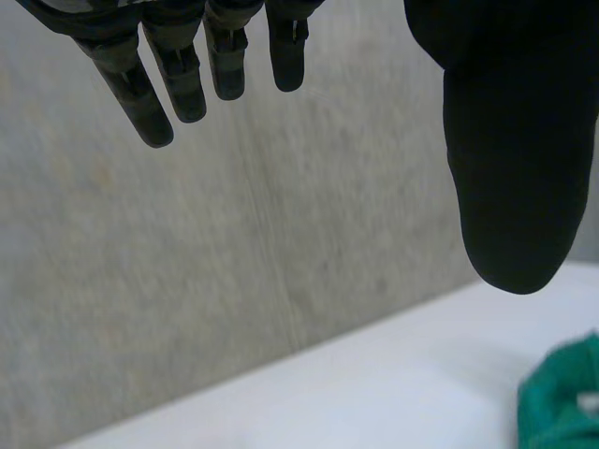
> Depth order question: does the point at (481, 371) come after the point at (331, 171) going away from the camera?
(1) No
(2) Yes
(1) No
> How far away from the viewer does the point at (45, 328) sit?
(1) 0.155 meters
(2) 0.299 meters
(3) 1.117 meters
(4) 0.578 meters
(4) 0.578 meters
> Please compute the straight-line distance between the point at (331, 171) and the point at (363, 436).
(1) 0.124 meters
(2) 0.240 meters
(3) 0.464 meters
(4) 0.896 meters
(3) 0.464 meters
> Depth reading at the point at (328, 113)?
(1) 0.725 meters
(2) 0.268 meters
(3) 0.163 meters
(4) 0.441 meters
(1) 0.725 meters
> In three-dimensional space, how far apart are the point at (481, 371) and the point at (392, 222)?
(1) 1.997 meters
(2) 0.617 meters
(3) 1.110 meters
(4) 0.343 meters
(4) 0.343 meters
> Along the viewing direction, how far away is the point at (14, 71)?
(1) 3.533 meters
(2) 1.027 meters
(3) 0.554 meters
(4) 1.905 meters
(3) 0.554 meters
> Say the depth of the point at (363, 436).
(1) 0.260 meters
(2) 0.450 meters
(2) 0.450 meters
